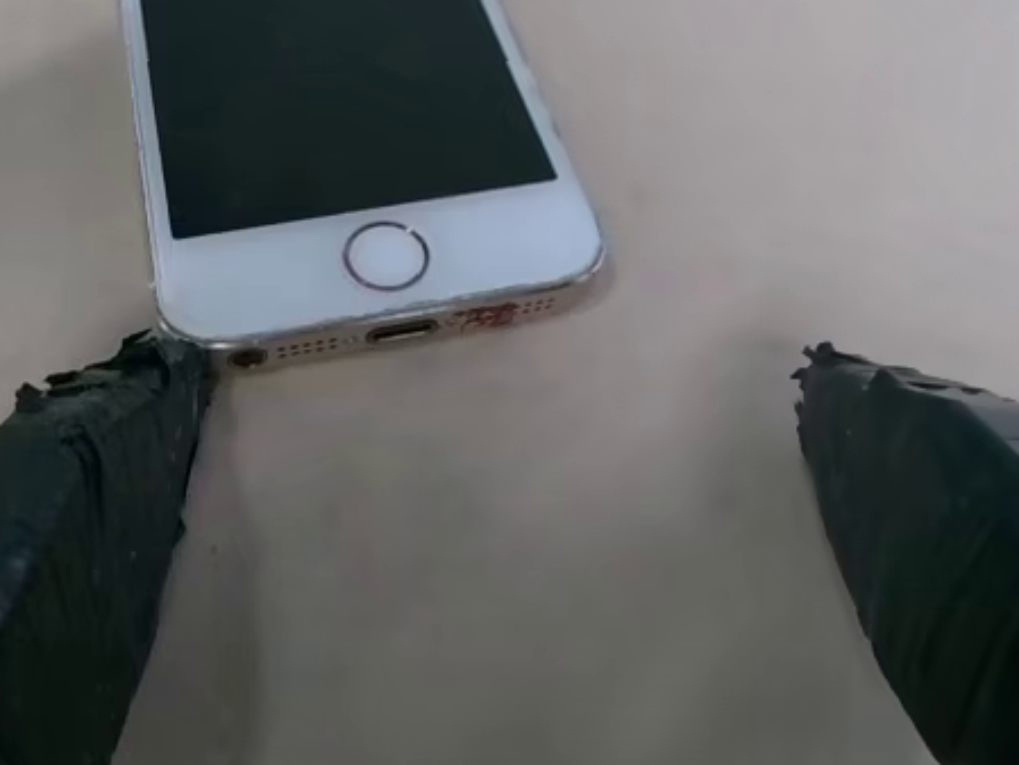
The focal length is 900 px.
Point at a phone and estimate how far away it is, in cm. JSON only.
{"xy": [359, 178], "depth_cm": 11.2}
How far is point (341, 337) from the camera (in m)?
0.104
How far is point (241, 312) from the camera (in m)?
0.101
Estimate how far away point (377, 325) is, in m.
0.104
